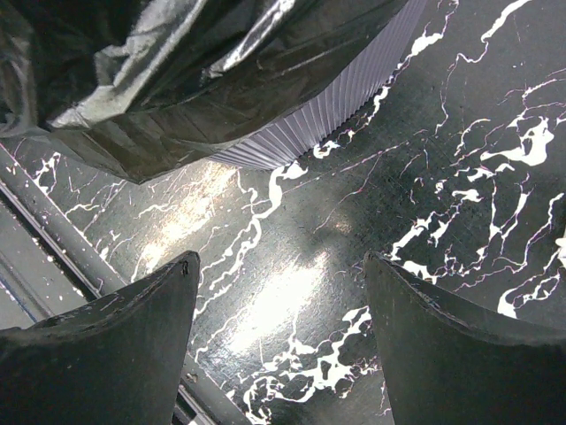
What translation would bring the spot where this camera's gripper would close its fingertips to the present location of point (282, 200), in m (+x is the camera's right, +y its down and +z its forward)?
(-0.002, -0.034, 0.171)

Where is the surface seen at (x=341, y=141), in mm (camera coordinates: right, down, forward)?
(50, -67, 310)

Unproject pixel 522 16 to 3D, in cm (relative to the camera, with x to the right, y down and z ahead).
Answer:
(19.5, -16.5, 28.3)

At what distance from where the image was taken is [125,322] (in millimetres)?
79

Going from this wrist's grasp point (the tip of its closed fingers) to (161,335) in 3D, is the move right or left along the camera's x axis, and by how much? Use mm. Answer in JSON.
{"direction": "left", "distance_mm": 35}

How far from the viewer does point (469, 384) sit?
0.215 feet

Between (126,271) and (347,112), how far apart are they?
264 millimetres

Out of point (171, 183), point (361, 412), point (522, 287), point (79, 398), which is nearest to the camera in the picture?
point (79, 398)

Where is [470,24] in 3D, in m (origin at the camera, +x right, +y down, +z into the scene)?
(0.157, -0.163, 0.291)

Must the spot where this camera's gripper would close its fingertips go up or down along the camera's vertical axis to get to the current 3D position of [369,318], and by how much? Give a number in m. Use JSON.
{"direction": "down", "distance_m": 0.070}

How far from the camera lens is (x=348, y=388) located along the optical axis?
0.307 metres

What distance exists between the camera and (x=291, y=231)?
0.319 m

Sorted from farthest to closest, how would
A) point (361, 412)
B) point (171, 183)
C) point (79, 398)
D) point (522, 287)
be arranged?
point (171, 183) → point (361, 412) → point (522, 287) → point (79, 398)

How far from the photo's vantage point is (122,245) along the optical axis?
0.352 m

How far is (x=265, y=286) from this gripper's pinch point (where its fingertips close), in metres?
0.181

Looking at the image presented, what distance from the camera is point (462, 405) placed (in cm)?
7.1

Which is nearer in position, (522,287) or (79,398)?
(79,398)

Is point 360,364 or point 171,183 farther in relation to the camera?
point 171,183

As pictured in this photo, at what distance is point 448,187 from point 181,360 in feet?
0.841

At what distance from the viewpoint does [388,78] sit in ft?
0.992

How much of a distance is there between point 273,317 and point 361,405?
0.359ft

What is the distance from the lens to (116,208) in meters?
0.353

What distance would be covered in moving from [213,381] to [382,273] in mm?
273

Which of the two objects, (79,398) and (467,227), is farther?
(467,227)

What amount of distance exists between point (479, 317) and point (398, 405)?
46mm

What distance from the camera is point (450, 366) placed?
0.072 metres

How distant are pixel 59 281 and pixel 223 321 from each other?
186 mm
